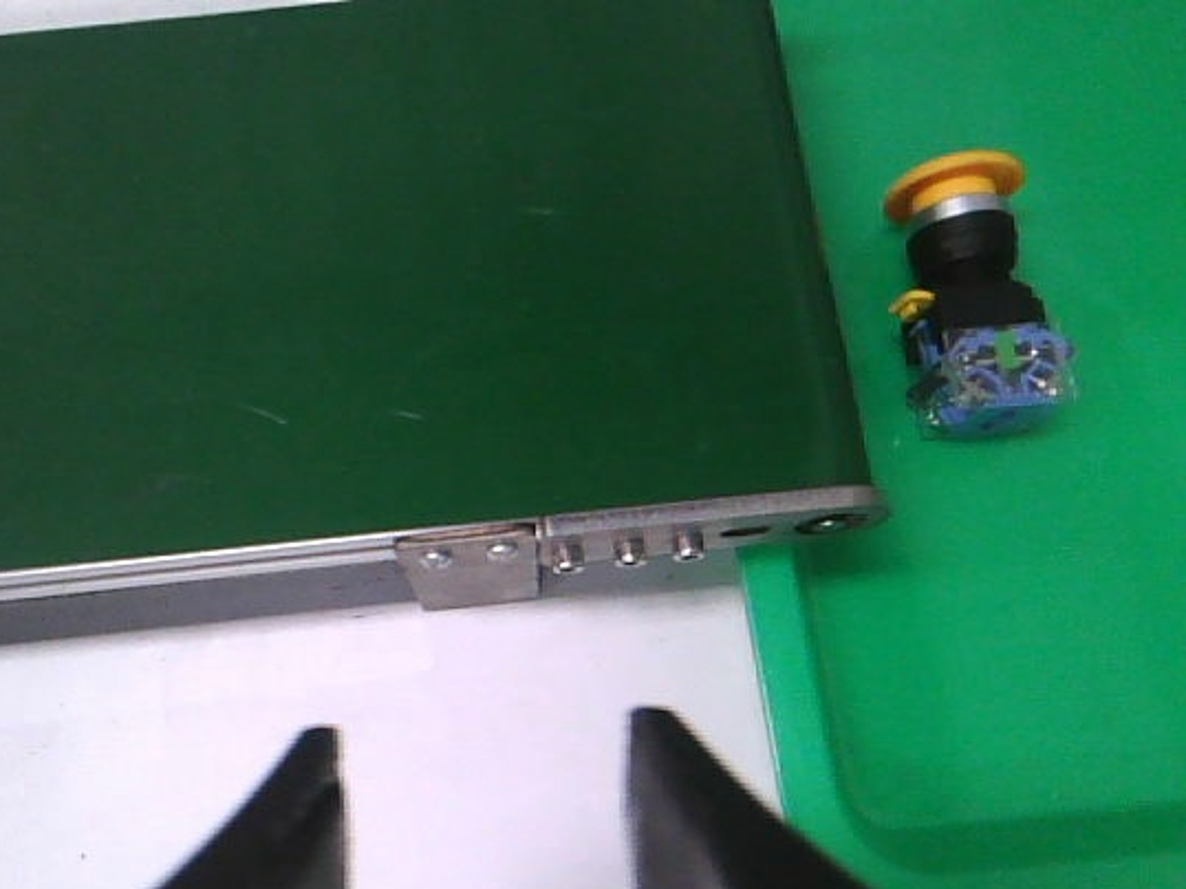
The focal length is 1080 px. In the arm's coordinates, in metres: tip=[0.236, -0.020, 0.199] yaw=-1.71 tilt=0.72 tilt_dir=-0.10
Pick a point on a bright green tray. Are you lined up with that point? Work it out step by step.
Bright green tray: at (975, 662)
Spot straight below the gripper: (523, 870)
Error right in the image ≈ 0.125 m
Error up in the image ≈ 0.052 m
Image right, in the arm's axes = (cos(yaw), sin(yaw)) = (cos(-1.71), sin(-1.71)) = (-0.139, -0.990)
Image up, in the arm's axes = (-sin(yaw), cos(yaw)) = (0.990, -0.139)
Move = error right · image right + error up · image up = 0.125 · (-0.139, -0.990) + 0.052 · (0.990, -0.139) = (0.034, -0.131) m
Goal = tip + move = (0.236, -0.020) + (0.034, -0.131) = (0.270, -0.151) m
Distance to move = √(0.034² + (-0.131)²) = 0.135 m
Lined up (within 0.02 m)? 0.135 ≥ 0.02, so no
